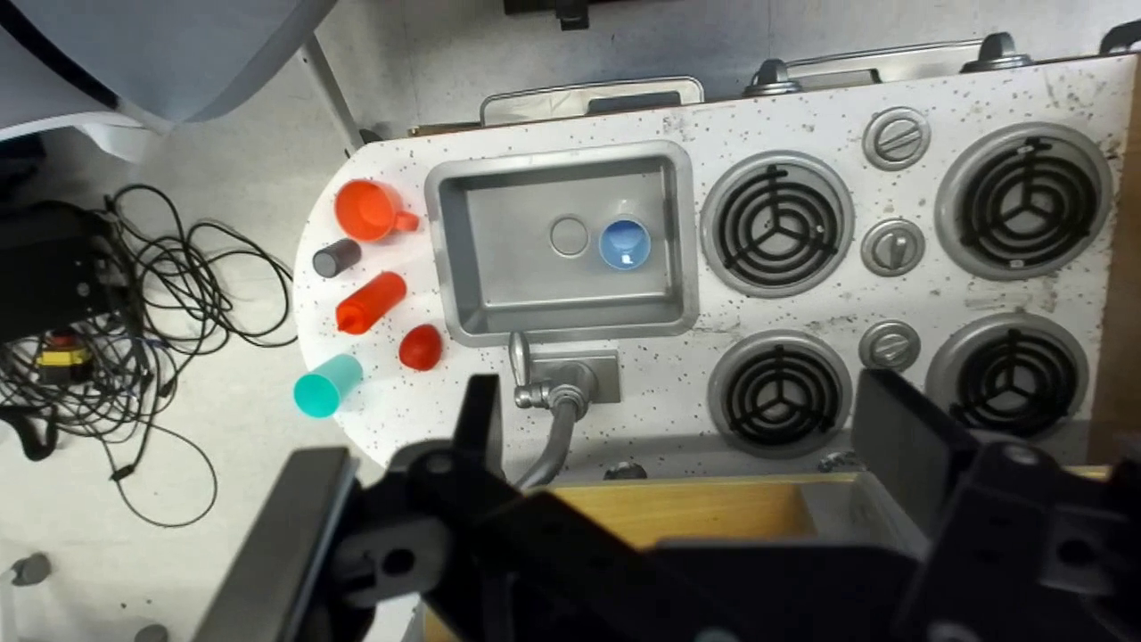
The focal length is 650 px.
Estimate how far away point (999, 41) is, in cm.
57.4
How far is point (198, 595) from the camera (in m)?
1.59
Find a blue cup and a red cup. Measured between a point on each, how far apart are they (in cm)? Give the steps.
Blue cup: at (624, 242), depth ≈ 60.2 cm
Red cup: at (365, 211), depth ≈ 60.2 cm
Difference in the image plane ≈ 24.0 cm
Depth difference = 60.2 - 60.2 = 0.0 cm
Straight-line distance = sqrt(difference in the image plane^2 + depth difference^2) = sqrt(24.0^2 + 0.0^2) = 24.0 cm
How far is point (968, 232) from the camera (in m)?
0.56
